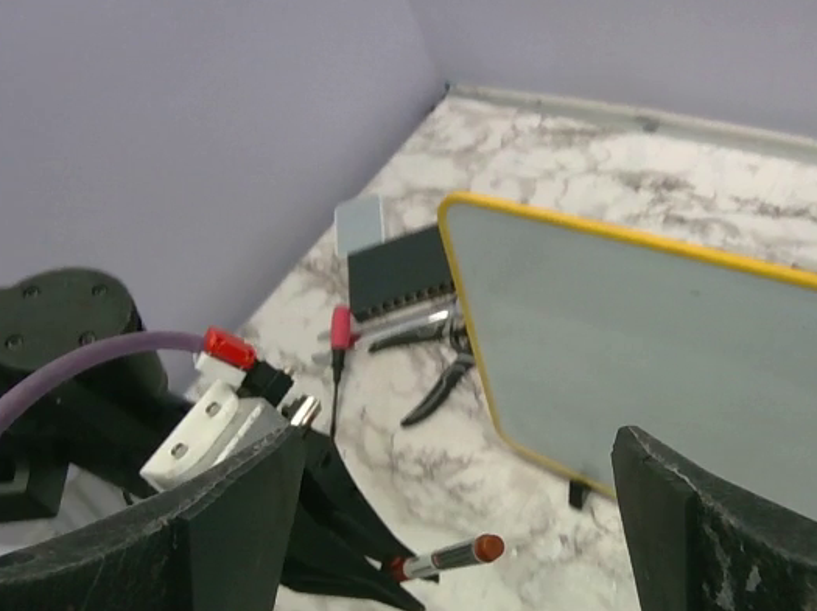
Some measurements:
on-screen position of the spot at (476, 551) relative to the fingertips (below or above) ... Below.
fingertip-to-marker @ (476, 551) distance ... 0.105 m.
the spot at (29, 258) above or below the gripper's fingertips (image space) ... Above.
